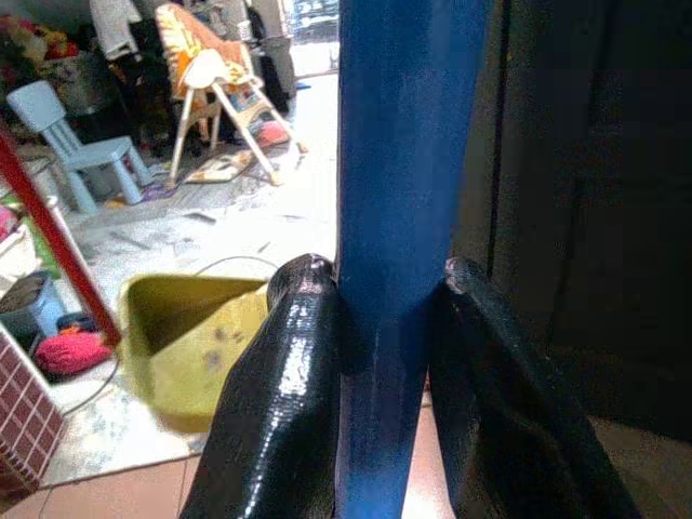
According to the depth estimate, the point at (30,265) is 114.1 centimeters from the camera.
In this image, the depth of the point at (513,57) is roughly 66.1 centimeters.
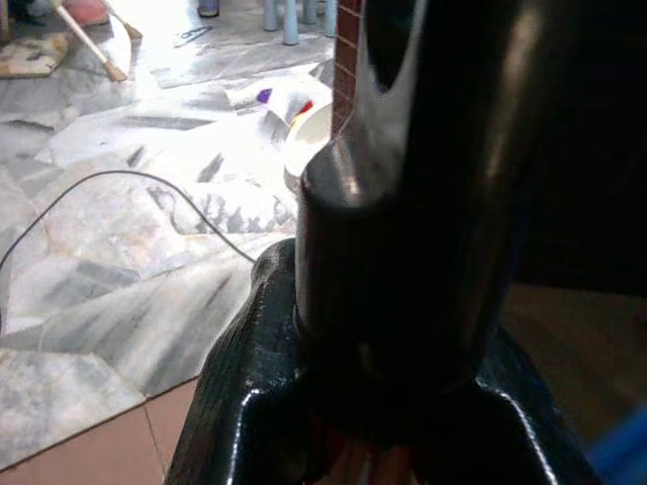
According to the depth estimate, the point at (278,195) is 128.4 centimeters from the camera.
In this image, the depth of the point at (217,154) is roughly 142.8 centimeters.
